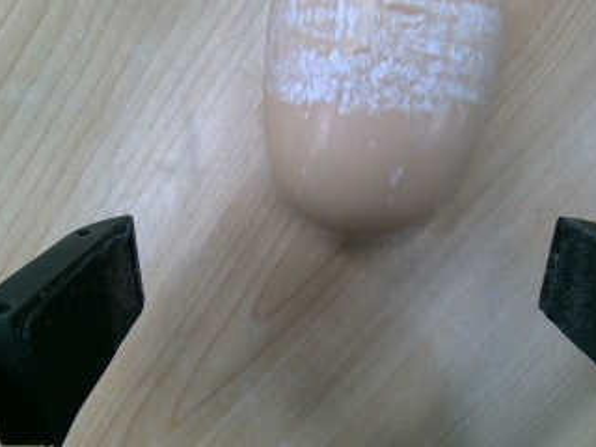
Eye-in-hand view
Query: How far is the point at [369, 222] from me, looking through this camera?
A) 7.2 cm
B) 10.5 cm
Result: B)
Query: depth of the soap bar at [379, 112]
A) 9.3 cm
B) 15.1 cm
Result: A)
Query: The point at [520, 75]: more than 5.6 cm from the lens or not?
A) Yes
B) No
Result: A)
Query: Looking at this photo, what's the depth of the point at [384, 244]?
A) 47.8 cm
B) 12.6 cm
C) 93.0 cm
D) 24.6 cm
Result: B)
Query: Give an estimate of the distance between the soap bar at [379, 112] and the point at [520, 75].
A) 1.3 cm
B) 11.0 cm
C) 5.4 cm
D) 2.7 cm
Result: C)
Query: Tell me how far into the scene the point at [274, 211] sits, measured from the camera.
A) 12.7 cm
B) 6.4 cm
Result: A)
